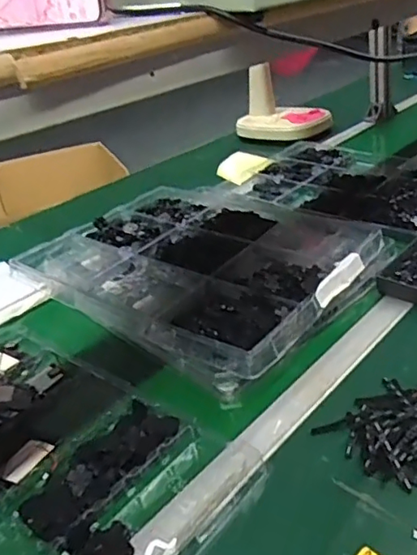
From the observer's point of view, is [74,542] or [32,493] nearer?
[74,542]

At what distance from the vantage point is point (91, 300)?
2.369ft

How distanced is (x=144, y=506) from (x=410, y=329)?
34.0 cm

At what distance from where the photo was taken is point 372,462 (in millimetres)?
491

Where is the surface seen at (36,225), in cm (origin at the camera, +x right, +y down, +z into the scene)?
(-33.1, -10.8, 115.3)

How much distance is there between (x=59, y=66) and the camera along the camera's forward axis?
1.101 ft

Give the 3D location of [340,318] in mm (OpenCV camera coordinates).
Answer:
(166, 50, 699)

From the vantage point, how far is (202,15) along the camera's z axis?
1.301 feet

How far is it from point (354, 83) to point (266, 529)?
1382 millimetres

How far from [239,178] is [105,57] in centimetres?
80.8

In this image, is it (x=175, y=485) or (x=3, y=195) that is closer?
(x=175, y=485)

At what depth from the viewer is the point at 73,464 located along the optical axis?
55.5 centimetres

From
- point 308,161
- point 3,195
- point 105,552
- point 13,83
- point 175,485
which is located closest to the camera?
point 13,83

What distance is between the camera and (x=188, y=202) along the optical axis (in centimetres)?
94.0

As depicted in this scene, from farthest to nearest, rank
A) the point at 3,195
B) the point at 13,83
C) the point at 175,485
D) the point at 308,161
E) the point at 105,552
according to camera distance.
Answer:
1. the point at 3,195
2. the point at 308,161
3. the point at 175,485
4. the point at 105,552
5. the point at 13,83

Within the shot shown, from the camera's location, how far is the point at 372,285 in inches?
28.42

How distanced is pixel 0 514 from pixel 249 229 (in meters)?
0.479

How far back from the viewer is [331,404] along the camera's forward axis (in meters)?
0.572

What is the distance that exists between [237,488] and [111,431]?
0.482ft

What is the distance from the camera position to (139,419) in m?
0.588

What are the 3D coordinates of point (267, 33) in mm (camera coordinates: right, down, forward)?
(44, -182, 403)

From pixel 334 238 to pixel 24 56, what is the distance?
1.854 feet

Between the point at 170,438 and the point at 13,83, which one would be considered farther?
the point at 170,438
